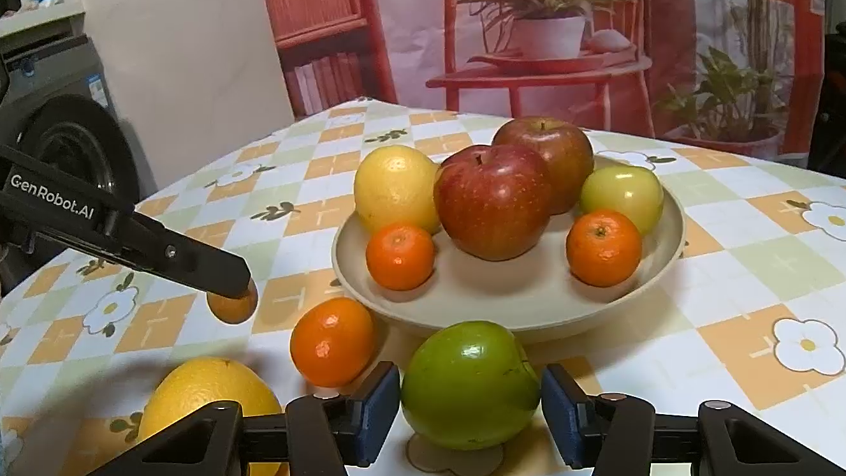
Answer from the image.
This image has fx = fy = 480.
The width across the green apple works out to 42 mm.
